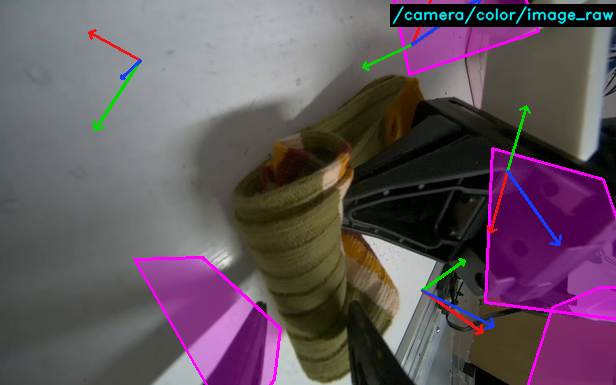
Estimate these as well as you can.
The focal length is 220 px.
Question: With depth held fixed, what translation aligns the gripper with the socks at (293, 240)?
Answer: left by 0.2 inches, then up by 1.4 inches

